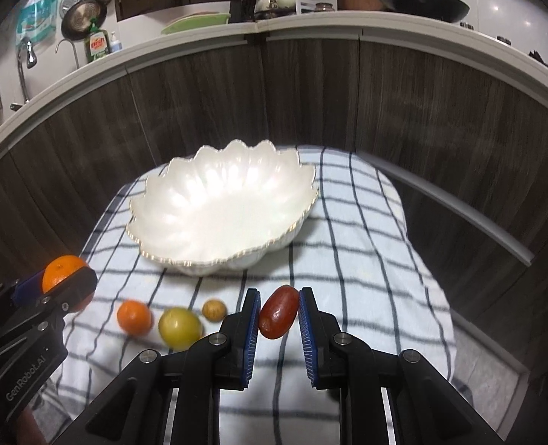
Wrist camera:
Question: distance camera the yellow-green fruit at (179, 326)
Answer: ~0.200 m.

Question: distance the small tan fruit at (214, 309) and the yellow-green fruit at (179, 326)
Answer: ~0.044 m.

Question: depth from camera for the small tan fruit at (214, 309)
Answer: ~0.232 m.

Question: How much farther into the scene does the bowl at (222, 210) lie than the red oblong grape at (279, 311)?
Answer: ~0.271 m.

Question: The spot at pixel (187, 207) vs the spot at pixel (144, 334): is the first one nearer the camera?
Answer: No.

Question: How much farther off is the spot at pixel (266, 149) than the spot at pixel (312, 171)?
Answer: ~0.075 m.

